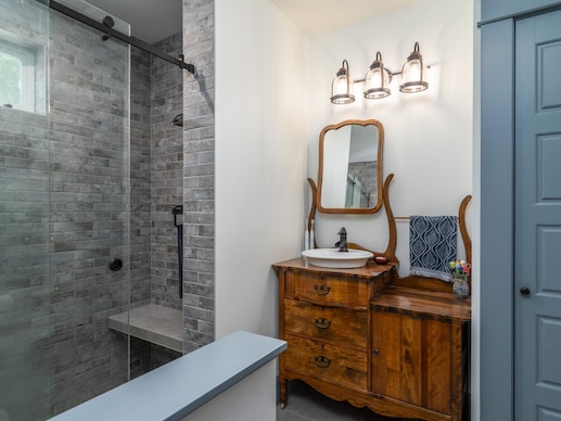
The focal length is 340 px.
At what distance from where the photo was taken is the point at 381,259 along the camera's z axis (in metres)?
2.47

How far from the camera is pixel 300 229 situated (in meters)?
2.90

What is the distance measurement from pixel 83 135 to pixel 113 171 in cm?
31

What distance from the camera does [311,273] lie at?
7.53 feet

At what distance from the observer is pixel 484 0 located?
181cm

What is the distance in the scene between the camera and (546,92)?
172 cm

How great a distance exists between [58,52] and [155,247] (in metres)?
1.66

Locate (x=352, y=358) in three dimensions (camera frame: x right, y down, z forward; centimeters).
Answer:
(44, 91, 215)

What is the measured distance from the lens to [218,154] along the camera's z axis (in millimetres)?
2018

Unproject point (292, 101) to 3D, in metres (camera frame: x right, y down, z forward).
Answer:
(0.09, -0.88, 2.77)

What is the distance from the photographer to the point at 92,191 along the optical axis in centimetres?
221

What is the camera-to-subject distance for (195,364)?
87cm

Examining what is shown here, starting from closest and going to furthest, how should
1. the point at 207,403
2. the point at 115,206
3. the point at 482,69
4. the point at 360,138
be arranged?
the point at 207,403 → the point at 482,69 → the point at 115,206 → the point at 360,138

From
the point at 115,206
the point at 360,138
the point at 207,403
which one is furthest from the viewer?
the point at 360,138

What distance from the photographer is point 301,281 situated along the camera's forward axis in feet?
7.70

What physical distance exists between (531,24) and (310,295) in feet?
6.14

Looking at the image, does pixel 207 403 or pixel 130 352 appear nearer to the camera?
pixel 207 403

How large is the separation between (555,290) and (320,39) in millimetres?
2410

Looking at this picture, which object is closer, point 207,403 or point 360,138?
point 207,403

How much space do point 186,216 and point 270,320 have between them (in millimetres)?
1009

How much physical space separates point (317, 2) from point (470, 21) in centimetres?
103

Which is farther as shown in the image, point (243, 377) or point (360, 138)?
point (360, 138)

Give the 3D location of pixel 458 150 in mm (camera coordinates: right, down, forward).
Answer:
(1200, -409, 2403)
